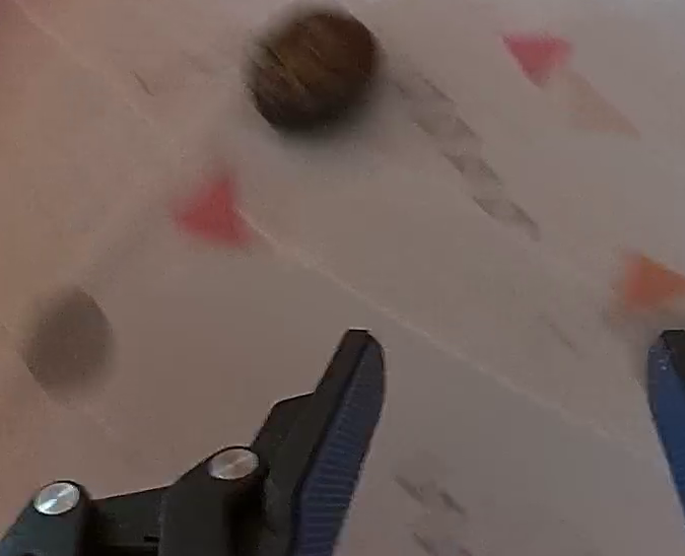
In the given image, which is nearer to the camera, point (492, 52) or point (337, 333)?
point (337, 333)

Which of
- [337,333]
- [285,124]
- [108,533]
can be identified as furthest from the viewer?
[285,124]

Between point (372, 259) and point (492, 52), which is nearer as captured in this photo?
point (372, 259)

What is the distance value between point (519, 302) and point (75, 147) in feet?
0.537

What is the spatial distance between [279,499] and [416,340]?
0.352ft

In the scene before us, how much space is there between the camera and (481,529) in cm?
16.2

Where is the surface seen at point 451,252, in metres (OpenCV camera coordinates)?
(0.033, -0.008, 0.190)

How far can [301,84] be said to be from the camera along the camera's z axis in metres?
0.193

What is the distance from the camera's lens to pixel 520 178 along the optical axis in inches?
7.71

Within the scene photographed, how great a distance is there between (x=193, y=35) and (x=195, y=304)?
0.106m

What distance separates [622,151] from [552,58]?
4.5cm

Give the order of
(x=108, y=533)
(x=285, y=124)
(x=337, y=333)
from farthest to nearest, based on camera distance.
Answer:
1. (x=285, y=124)
2. (x=337, y=333)
3. (x=108, y=533)

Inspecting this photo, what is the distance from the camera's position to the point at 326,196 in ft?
0.654

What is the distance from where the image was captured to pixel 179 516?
7.5cm

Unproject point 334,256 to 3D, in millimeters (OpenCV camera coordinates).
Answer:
(-2, -7, 192)

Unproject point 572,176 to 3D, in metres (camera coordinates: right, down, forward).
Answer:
(0.076, -0.033, 0.194)

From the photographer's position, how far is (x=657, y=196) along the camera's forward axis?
18.9 cm

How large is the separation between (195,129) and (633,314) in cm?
15.8

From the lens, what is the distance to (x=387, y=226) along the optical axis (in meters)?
0.194

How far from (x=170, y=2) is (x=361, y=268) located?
138mm

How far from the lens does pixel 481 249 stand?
0.621ft

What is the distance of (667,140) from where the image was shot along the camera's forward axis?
0.638ft
